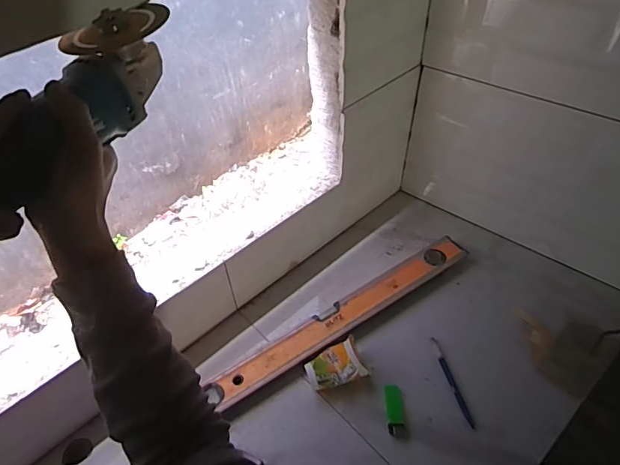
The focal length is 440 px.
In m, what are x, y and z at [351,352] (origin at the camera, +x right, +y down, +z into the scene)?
(0.063, 0.188, 0.693)

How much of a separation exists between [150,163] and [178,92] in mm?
367

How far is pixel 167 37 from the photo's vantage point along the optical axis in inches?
72.13

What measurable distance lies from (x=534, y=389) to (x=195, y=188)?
194.9 centimetres

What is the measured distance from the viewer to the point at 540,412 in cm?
66.6

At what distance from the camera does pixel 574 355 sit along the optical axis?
28.45 inches

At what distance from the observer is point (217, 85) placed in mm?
2097

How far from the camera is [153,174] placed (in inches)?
83.71

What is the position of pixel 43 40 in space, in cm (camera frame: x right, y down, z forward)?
(-23.2, -16.7, 36.7)

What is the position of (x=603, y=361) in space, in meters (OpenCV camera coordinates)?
(0.449, 0.197, 0.708)

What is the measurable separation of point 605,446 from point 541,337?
52.2 centimetres

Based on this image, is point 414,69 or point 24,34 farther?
point 414,69

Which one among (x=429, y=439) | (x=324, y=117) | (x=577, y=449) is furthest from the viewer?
(x=577, y=449)

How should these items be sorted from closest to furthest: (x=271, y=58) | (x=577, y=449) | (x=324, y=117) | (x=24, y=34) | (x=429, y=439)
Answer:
(x=24, y=34), (x=429, y=439), (x=324, y=117), (x=577, y=449), (x=271, y=58)

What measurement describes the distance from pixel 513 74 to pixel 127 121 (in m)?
0.613

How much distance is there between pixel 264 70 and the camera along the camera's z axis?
223.5cm

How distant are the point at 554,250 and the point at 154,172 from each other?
1.802m

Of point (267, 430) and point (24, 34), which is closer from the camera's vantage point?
point (24, 34)

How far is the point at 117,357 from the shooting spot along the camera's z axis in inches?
14.57

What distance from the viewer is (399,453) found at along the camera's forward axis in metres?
0.640

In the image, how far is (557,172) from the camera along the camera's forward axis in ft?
2.552

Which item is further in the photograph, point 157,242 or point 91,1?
point 157,242

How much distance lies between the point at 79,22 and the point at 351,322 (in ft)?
1.917
